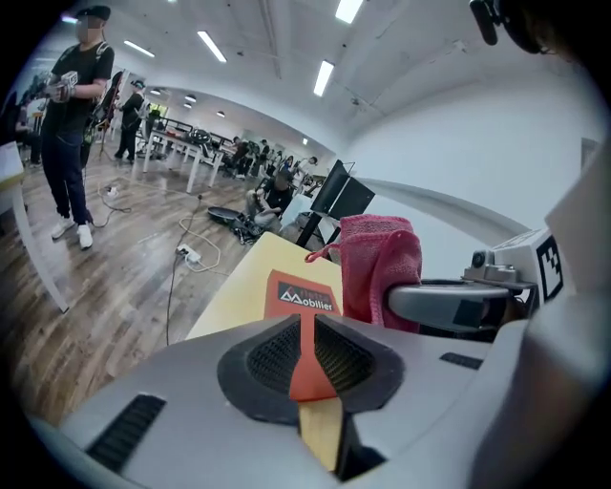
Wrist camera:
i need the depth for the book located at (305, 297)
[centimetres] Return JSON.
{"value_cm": 30.6}

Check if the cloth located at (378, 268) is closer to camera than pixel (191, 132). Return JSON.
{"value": true}

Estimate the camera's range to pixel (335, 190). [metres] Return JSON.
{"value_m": 1.337}

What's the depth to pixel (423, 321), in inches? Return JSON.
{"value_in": 3.3}

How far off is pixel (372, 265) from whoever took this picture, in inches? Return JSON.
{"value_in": 4.2}

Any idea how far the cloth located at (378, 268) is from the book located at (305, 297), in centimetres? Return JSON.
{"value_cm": 23.2}

